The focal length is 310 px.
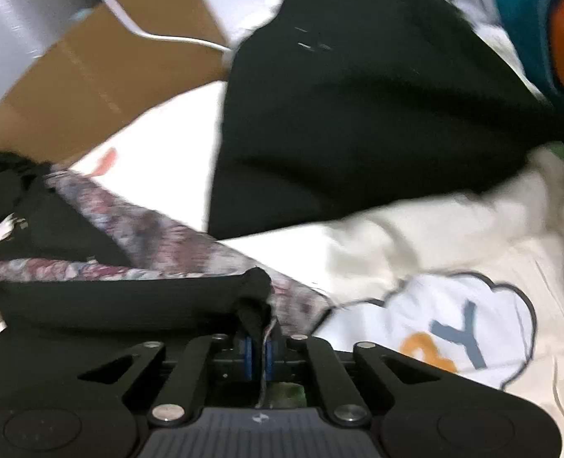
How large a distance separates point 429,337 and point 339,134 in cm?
13.5

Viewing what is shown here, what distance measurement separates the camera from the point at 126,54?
0.388 meters

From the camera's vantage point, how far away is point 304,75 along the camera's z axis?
22.6 cm

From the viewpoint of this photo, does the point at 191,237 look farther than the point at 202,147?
No

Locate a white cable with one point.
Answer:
(165, 36)

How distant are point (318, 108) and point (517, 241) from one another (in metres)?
0.166

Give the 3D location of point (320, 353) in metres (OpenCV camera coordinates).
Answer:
(0.011, 0.035, 0.084)

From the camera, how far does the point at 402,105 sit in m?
0.179

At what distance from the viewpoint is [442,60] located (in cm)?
18.3

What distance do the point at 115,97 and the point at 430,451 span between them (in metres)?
0.586

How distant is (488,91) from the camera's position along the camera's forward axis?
156 mm

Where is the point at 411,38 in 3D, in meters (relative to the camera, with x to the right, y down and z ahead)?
(0.112, -0.163, 0.211)

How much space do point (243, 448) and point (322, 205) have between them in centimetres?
17.8

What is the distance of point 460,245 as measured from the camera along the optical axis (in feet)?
0.565

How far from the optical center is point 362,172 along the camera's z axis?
0.190 metres

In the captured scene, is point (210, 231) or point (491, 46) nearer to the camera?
point (210, 231)

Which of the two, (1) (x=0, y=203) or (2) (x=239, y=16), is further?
(1) (x=0, y=203)

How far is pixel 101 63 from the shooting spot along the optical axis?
392 millimetres
